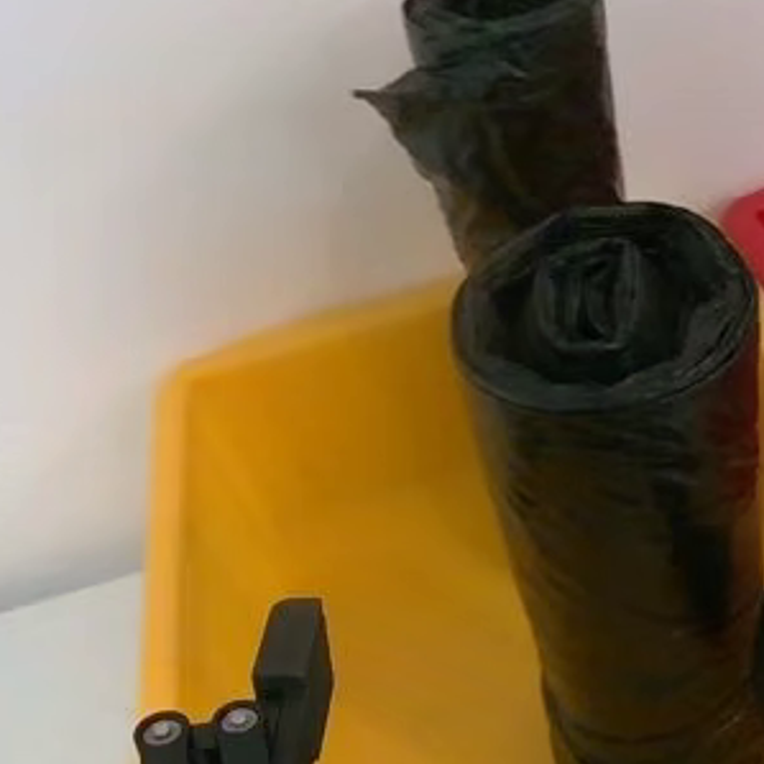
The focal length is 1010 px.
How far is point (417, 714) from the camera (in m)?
0.295
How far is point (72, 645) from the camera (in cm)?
34.8
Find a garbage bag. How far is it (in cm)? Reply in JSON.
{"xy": [606, 330], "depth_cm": 13.0}
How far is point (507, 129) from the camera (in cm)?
21.3
